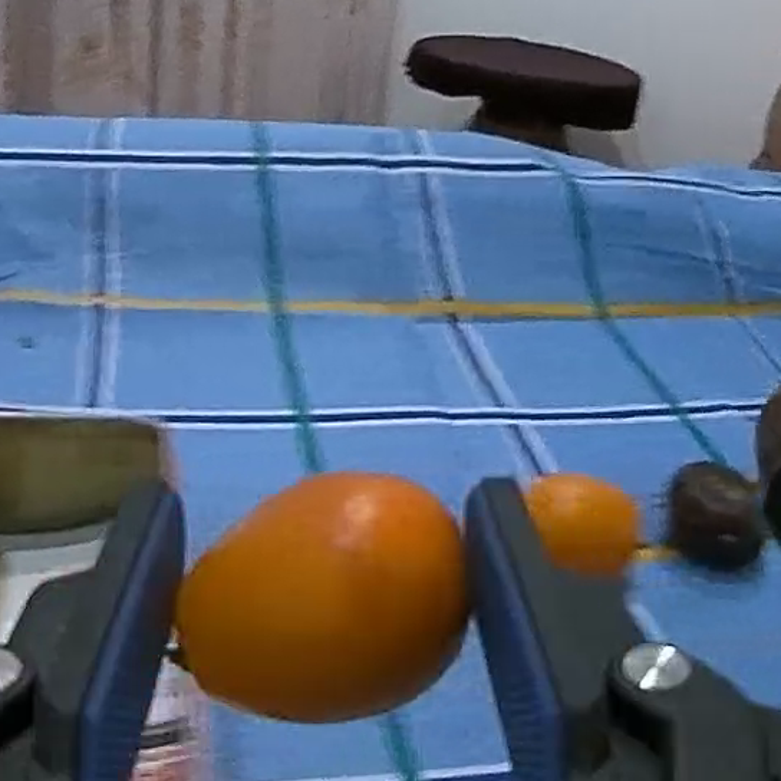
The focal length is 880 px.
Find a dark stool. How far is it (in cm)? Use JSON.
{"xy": [521, 82], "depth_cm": 202.1}
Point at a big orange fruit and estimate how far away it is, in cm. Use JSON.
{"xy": [328, 599], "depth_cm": 10.0}
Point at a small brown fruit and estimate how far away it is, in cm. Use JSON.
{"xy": [712, 514], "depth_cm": 25.1}
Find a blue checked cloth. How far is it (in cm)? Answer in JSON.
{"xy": [348, 362], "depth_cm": 35.6}
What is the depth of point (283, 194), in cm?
41.4
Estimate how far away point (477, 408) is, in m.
0.334
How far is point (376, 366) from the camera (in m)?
0.356
